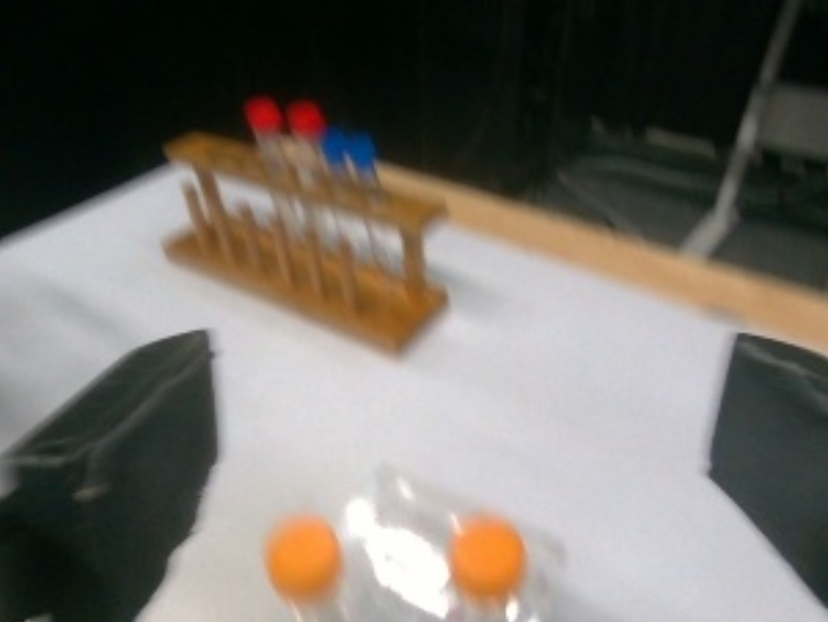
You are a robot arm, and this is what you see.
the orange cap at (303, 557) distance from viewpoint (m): 0.164
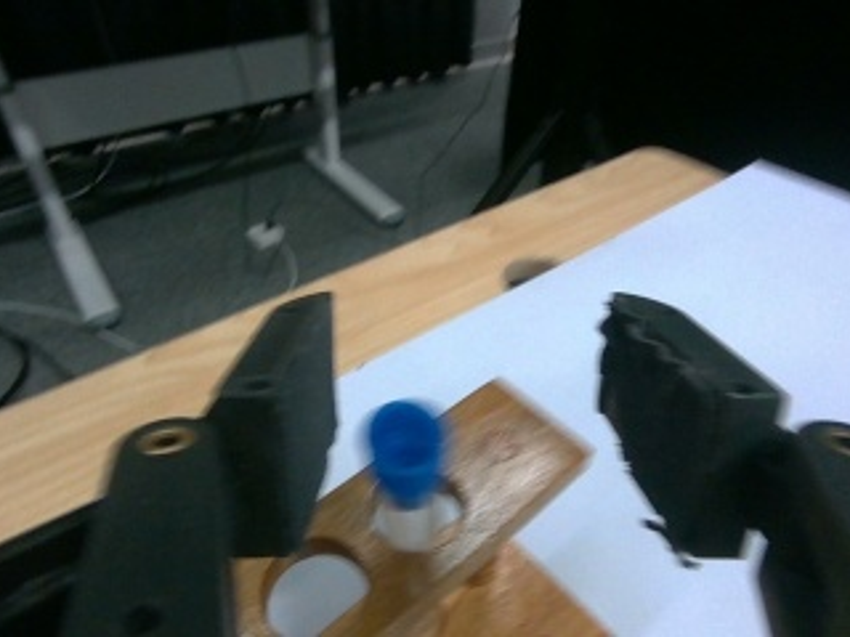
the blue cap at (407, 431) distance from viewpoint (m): 0.109
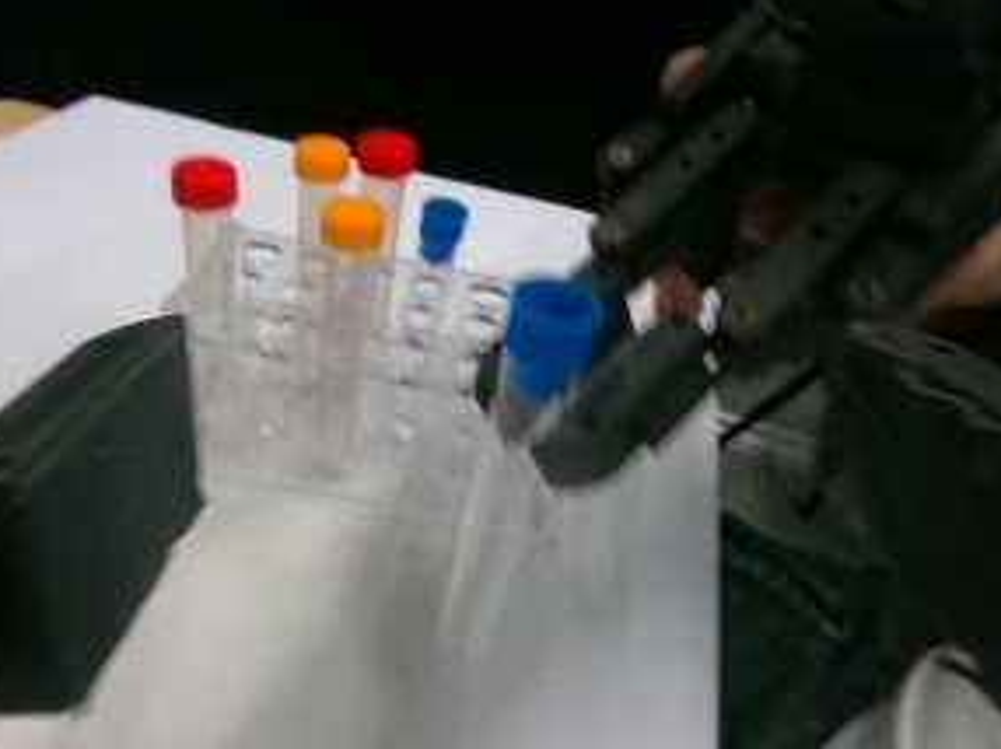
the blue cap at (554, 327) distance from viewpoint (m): 0.132
